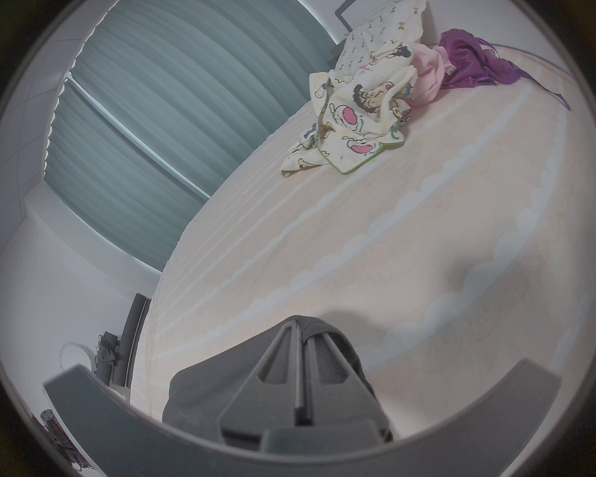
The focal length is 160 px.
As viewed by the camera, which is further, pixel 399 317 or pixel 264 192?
pixel 264 192

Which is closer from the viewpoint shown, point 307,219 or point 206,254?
point 307,219

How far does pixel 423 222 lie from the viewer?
0.10 meters

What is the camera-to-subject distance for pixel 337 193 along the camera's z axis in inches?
7.09

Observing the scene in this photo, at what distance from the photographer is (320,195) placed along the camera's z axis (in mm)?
199

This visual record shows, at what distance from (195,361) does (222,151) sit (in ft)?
4.92

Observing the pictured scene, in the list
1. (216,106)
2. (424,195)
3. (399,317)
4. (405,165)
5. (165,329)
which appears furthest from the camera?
(216,106)

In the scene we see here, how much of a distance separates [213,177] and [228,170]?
167 millimetres

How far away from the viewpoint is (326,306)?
0.12m

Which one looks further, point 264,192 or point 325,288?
point 264,192

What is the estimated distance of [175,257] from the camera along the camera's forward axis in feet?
2.75

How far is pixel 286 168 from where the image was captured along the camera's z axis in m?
0.28

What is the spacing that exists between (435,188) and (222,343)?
0.891 ft

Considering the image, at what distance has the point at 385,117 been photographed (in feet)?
0.46

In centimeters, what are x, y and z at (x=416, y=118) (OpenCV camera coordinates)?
(16.6, -16.8, 15.9)

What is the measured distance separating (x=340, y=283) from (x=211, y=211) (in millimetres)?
745

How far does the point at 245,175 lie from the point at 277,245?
1.796 ft

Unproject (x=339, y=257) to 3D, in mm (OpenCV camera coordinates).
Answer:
(35, 16, 133)

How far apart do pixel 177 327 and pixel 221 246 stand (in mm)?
221

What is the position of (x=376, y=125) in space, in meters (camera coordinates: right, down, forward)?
(0.096, -0.138, 0.158)

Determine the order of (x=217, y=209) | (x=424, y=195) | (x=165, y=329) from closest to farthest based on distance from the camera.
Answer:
(x=424, y=195), (x=165, y=329), (x=217, y=209)

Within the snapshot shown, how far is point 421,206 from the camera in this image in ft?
0.35

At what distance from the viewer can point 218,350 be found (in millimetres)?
163
